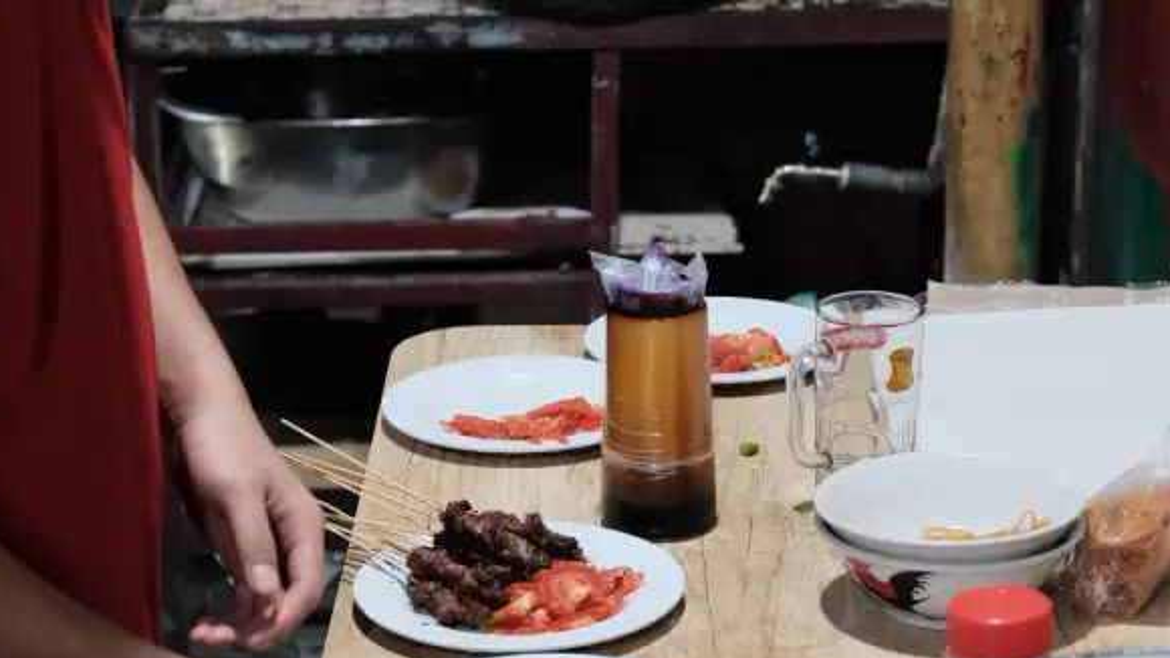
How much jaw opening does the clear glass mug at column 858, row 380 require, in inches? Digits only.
4
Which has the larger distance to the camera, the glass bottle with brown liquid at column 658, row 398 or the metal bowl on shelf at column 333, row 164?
metal bowl on shelf
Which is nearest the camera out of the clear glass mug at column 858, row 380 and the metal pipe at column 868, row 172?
clear glass mug
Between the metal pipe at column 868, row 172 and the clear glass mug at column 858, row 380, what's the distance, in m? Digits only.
1.16
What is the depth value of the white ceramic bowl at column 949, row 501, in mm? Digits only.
1924
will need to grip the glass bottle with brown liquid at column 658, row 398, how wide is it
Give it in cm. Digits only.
7
